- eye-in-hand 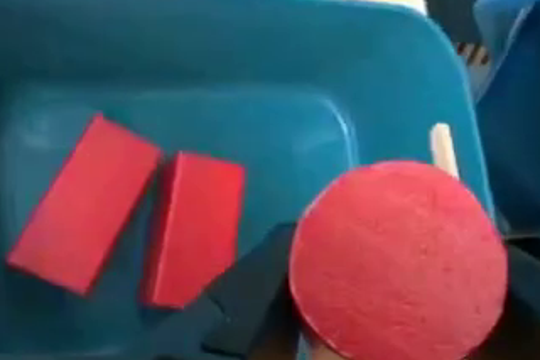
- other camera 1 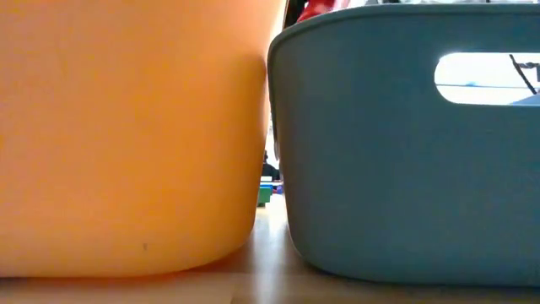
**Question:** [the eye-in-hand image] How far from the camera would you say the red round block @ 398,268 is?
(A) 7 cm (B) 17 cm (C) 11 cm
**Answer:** A

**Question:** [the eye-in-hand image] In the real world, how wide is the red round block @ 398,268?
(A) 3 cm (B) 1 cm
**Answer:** A

